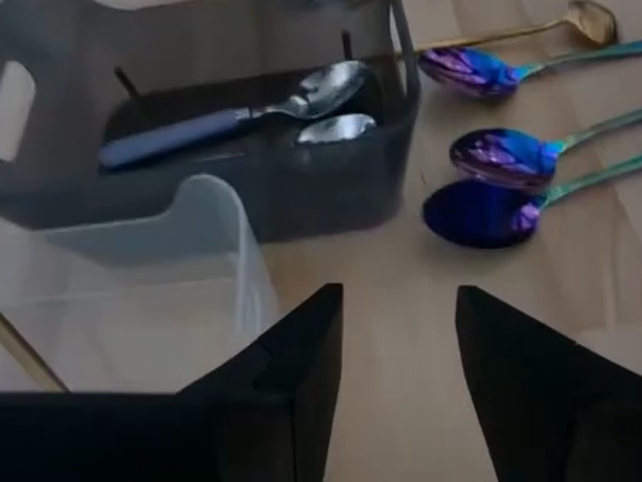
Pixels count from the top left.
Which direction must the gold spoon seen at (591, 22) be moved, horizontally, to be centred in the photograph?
left
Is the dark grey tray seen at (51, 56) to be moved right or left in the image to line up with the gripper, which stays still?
right
